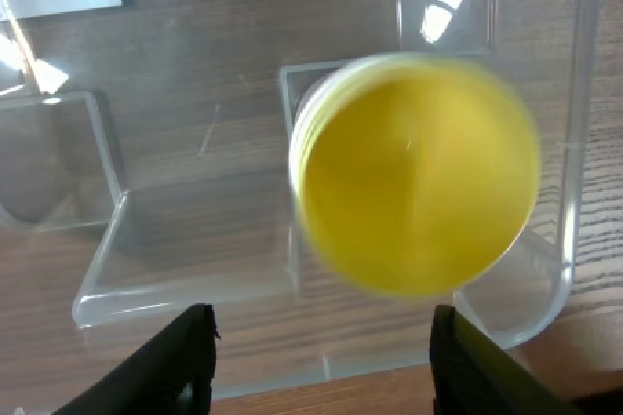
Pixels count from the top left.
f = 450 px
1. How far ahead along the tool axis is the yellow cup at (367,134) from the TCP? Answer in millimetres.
about 57 mm
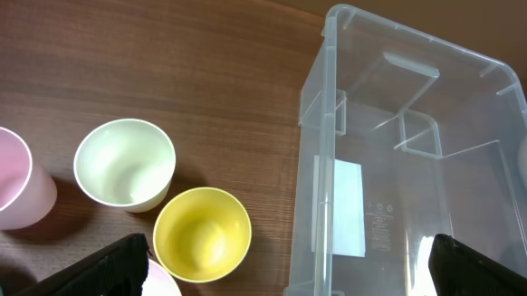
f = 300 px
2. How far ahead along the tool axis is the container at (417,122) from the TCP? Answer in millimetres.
about 373 mm
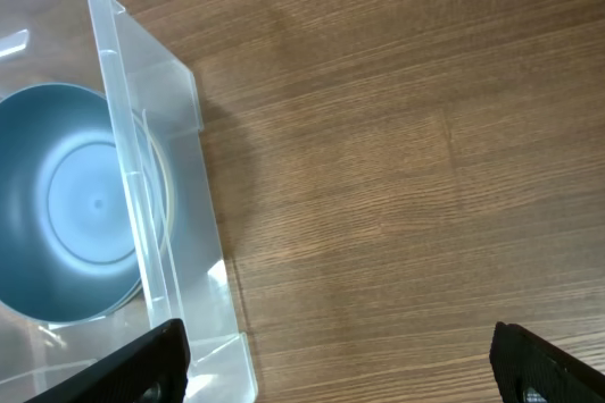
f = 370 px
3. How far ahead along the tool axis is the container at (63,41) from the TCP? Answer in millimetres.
about 263 mm
